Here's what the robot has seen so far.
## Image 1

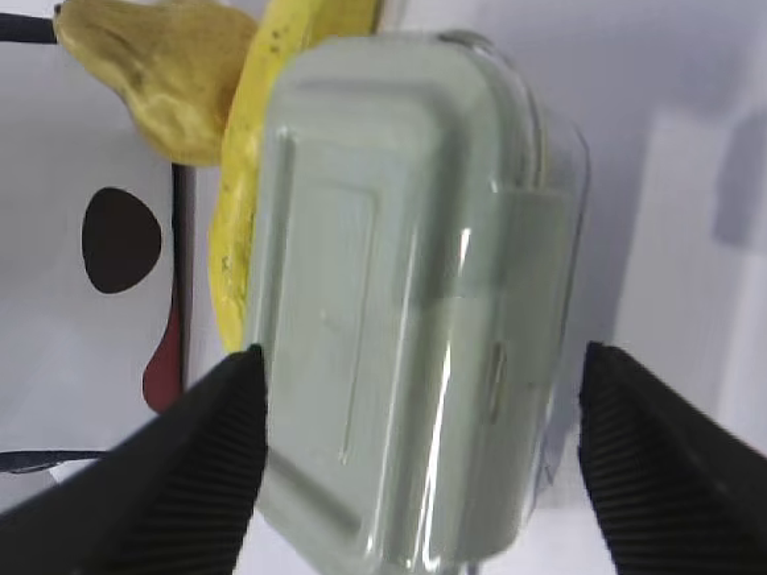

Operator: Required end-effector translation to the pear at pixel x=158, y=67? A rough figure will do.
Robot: Left 10 centimetres, up 3 centimetres, forward 18 centimetres.
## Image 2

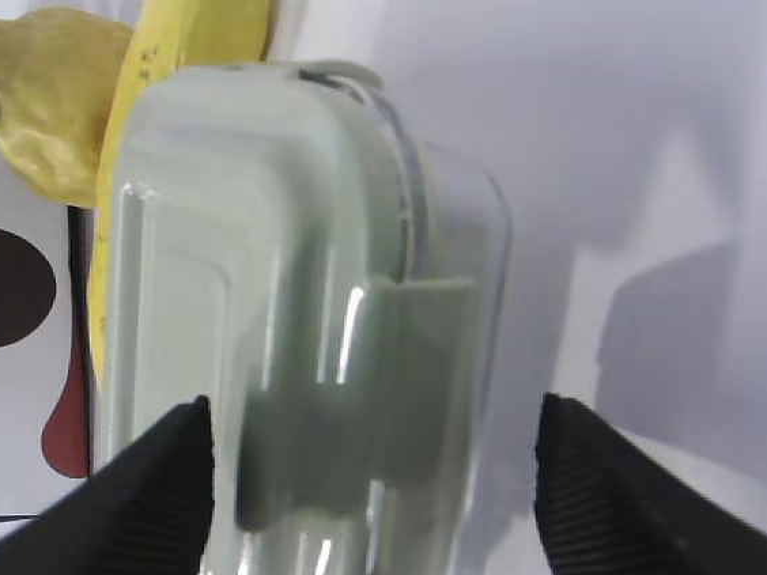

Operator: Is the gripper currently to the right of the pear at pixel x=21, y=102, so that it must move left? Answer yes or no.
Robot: Yes.
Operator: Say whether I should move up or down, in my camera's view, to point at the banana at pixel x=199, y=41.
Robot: Up.
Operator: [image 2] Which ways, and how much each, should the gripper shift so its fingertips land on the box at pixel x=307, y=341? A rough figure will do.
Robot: Left 1 centimetre, up 2 centimetres, back 0 centimetres.
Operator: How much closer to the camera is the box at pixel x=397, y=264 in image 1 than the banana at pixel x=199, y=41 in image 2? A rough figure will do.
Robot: 5 centimetres.
